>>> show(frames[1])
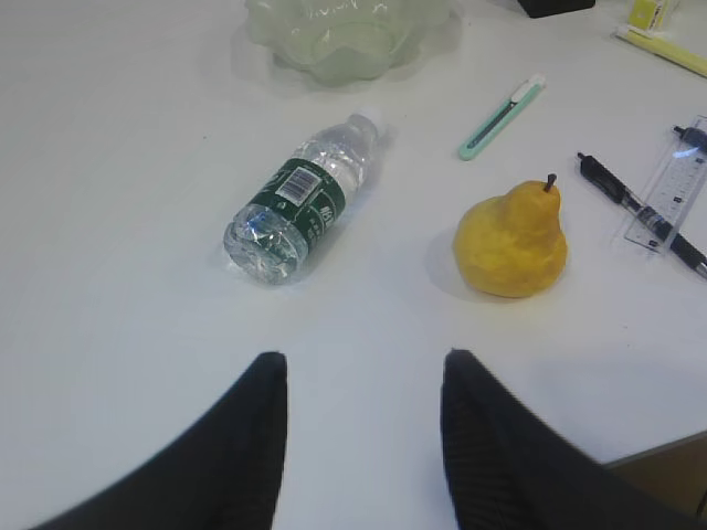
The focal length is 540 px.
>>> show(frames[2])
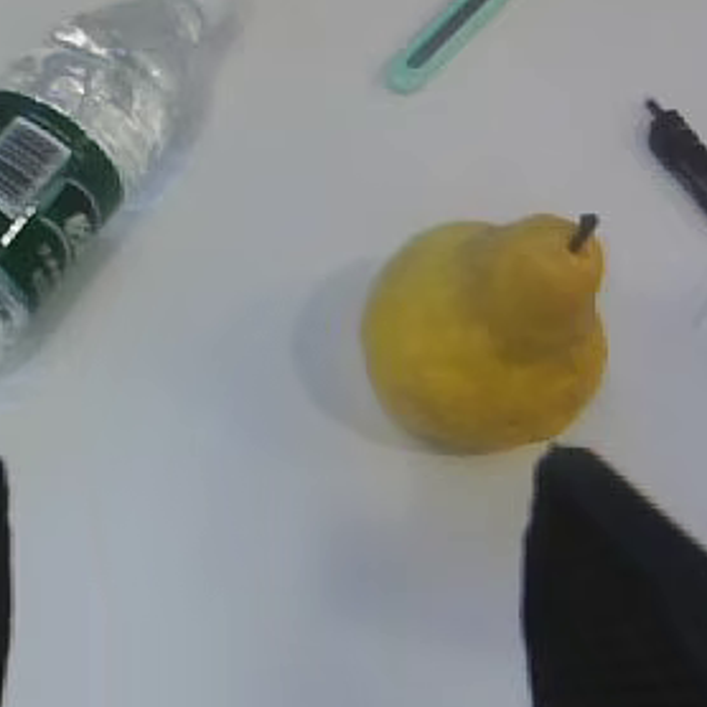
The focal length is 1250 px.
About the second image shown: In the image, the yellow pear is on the right.
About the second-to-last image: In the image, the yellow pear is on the right.
